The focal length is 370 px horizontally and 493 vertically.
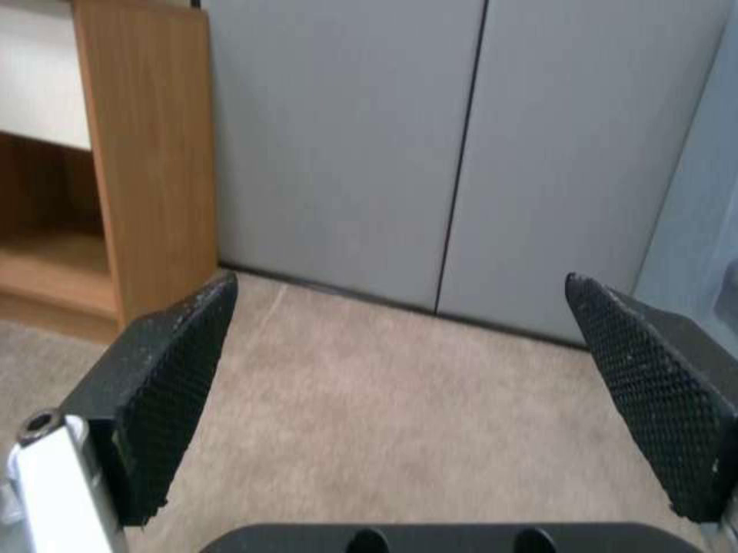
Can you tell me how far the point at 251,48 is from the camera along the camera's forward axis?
744 millimetres

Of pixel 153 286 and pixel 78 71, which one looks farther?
pixel 153 286

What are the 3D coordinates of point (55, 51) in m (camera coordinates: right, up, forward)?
(-0.423, 0.230, 0.505)

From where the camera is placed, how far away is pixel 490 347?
78.0 centimetres

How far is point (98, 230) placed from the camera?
842mm

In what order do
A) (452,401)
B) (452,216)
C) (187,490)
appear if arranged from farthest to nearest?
(452,216) → (452,401) → (187,490)

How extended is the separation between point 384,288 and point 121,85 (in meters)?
0.558

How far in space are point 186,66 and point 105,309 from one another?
1.195 feet

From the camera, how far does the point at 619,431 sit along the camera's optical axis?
657 millimetres

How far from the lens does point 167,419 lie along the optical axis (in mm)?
85

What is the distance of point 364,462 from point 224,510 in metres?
0.189

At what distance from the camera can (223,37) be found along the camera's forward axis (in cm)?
74.8

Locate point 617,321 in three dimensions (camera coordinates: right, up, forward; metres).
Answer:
(0.066, -0.009, 0.098)

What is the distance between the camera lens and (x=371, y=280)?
0.858m

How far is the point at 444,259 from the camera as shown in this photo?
2.623ft

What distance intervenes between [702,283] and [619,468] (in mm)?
251

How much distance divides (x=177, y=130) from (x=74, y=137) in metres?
0.185

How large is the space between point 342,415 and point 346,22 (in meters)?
0.525

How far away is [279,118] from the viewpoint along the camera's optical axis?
780mm

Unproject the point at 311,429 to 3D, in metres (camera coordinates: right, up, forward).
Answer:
(-0.087, -0.176, 0.579)

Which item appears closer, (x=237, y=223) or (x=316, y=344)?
(x=316, y=344)

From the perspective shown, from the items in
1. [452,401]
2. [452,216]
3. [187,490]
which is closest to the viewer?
[187,490]

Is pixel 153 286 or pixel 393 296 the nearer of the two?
pixel 153 286
